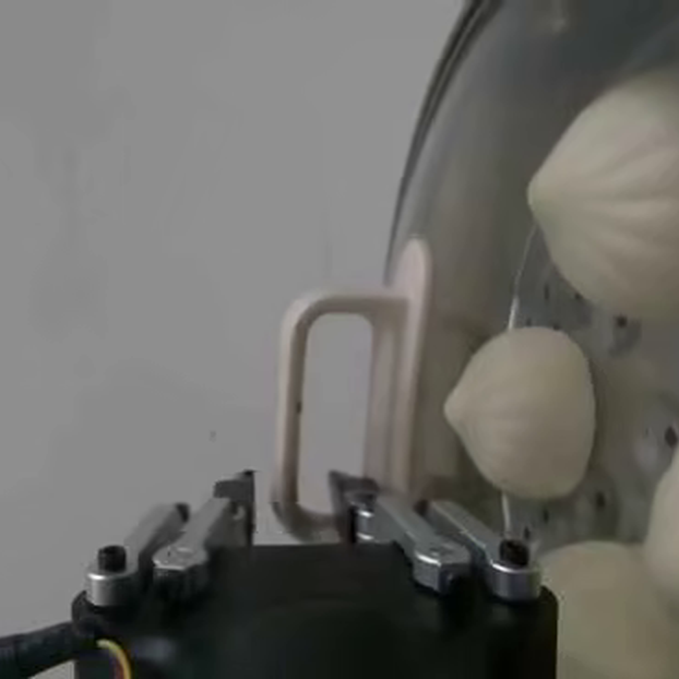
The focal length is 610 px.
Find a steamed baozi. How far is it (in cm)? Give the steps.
Location: (521, 406)
Opposite edges: (520, 329), (520, 495)
Apparent size = 495 - 329 = 166 px
Actual size ~ 7.2 cm
Depth = focal length * actual size / apparent size = 610 * 7.2 / 166 = 26.5 cm
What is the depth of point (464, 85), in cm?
24.7
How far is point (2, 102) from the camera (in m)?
0.507
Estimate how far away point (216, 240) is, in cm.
51.4
